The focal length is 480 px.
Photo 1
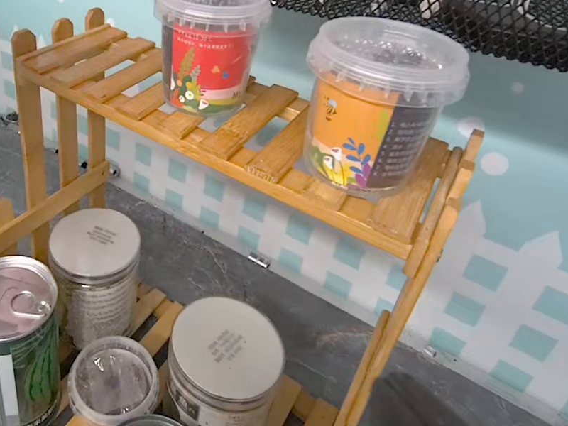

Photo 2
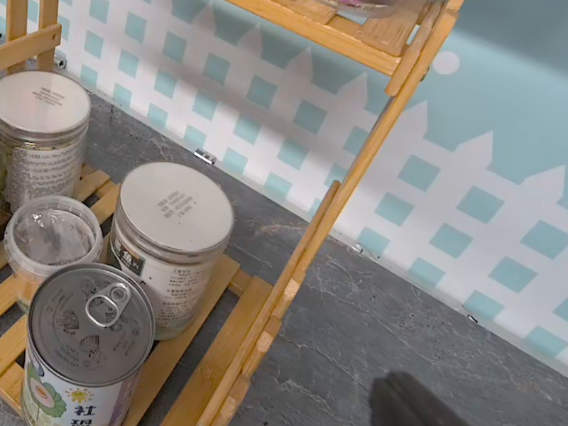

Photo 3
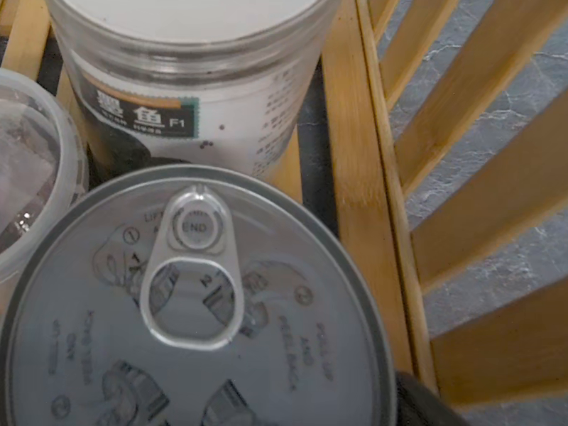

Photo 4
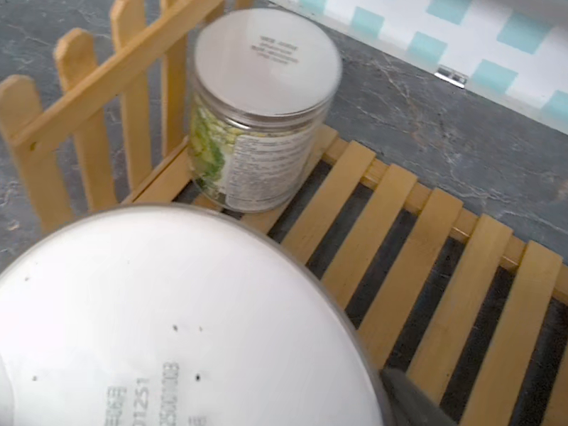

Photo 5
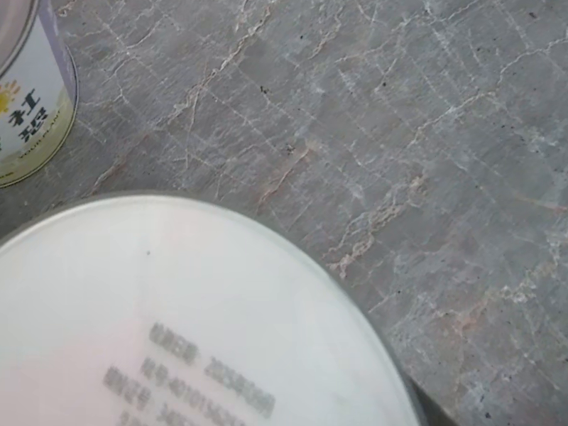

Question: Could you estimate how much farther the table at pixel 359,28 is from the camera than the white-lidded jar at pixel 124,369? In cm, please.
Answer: 15.6 centimeters

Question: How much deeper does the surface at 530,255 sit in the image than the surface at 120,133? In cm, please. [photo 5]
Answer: 4.6 centimeters

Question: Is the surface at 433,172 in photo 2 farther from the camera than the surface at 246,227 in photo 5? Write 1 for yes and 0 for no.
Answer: 1

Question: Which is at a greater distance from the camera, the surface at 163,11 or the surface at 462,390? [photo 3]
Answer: The surface at 462,390

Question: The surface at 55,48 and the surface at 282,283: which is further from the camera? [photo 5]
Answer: The surface at 55,48

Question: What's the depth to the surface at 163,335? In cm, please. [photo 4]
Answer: 9.5 centimeters

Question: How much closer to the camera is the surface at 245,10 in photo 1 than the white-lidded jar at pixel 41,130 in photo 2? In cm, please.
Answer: 7.2 centimeters

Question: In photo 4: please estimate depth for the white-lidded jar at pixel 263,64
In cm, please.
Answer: 27.5 centimeters

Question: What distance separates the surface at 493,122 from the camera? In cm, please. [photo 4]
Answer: 45.6 centimeters

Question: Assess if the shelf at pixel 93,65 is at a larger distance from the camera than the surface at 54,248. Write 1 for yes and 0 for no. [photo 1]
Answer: 0

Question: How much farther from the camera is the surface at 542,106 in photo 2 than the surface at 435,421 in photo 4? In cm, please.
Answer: 39.9 centimeters

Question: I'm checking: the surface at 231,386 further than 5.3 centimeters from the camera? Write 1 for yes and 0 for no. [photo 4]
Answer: 1

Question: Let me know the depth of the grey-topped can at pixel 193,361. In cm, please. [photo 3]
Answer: 9.7 centimeters

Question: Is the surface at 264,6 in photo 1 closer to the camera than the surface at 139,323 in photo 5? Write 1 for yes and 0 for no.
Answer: 0

